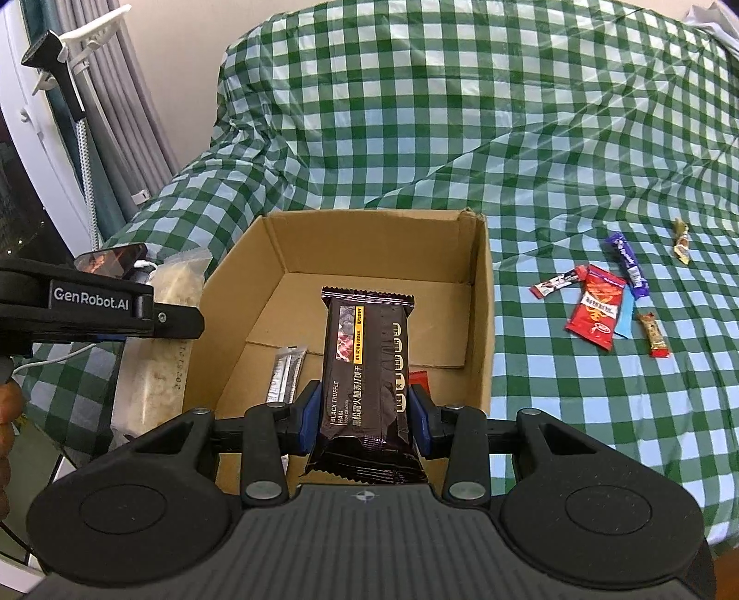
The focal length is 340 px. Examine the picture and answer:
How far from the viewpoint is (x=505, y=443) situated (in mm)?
88

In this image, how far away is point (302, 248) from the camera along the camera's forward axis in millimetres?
461

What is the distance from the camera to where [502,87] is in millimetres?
499

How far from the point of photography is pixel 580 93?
45.2cm

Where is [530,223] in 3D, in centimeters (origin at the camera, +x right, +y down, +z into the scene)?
(27.7, -14.4, 52.2)

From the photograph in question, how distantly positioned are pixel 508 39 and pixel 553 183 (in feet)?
0.94

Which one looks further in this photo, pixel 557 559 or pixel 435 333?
pixel 435 333

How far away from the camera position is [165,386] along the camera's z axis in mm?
168

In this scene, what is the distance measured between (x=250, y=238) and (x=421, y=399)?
360 mm

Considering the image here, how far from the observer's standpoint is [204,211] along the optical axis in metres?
0.48

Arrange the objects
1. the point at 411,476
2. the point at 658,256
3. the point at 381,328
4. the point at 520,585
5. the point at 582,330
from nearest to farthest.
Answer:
the point at 520,585
the point at 411,476
the point at 381,328
the point at 582,330
the point at 658,256

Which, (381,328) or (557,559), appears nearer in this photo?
(557,559)

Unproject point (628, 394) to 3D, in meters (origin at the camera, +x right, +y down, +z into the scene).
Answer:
(0.295, 0.096, 0.297)

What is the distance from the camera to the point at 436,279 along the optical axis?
1.439ft

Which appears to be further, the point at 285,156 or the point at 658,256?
the point at 285,156

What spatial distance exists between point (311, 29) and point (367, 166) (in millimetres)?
321

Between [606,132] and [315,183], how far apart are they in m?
0.58

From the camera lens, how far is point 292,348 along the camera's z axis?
0.39m

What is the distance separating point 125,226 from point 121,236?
2.7 centimetres

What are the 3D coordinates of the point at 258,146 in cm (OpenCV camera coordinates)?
(-21.4, -32.7, 61.5)

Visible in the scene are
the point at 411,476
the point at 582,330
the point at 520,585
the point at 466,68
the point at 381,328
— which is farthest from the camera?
the point at 466,68

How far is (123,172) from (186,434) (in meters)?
0.92

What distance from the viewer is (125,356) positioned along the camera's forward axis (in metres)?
0.17
